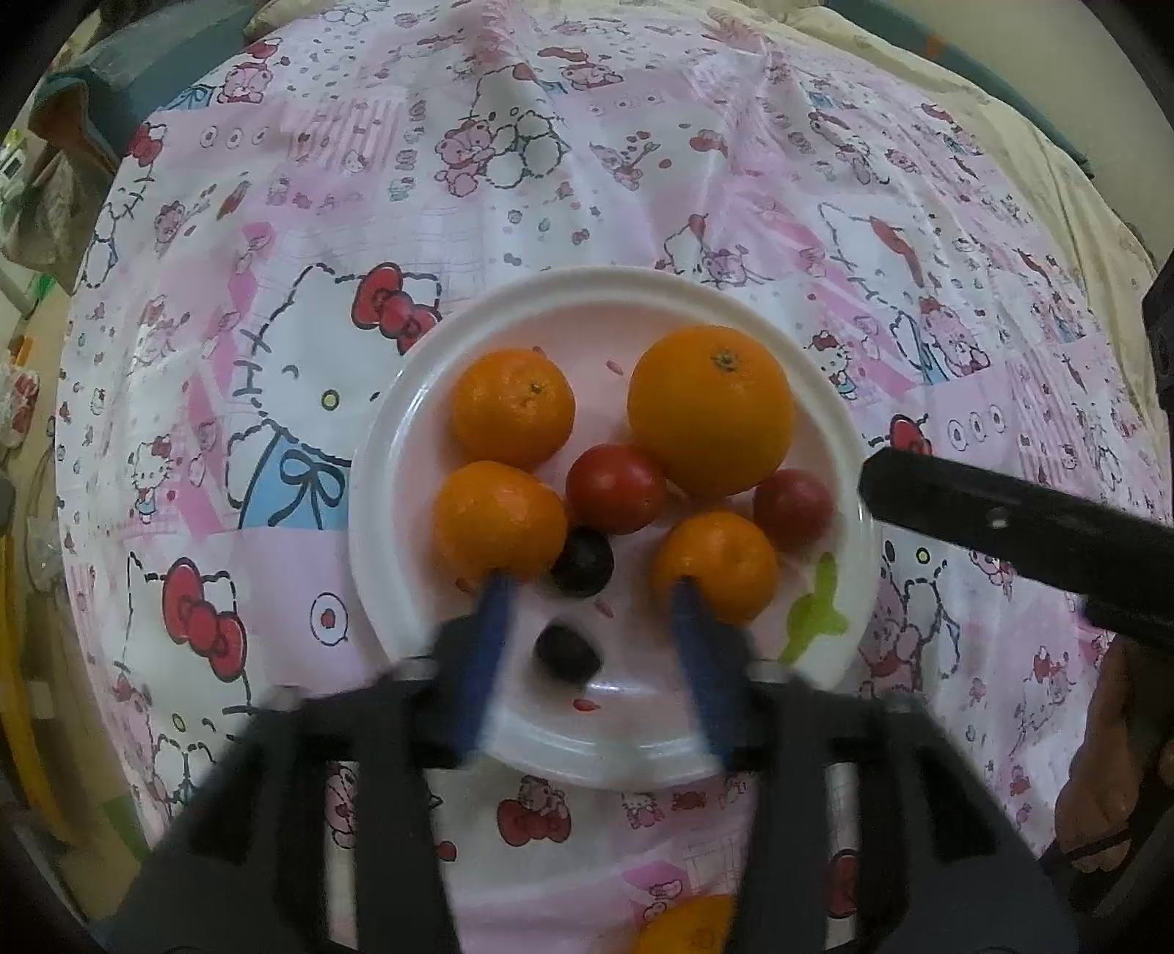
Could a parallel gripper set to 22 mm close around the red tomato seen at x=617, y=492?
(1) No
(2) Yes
(1)
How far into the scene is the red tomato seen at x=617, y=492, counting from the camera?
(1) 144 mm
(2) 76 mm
(1)
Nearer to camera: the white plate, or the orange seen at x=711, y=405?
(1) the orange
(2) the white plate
(1)
